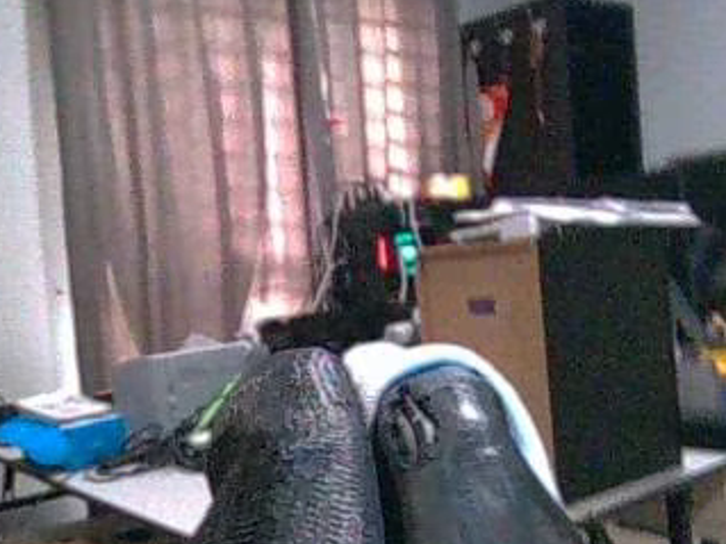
Question: If you measured straight from point 271,363 to point 413,365 with a ruler, what would you get in millimeters?
Answer: 14

Question: Estimate the depth separation of point 501,219 relative to point 365,358. In millimeters, please.
Answer: 1099

Question: what is distance of point 413,365 to the camera
In millimeters, please.
Answer: 91

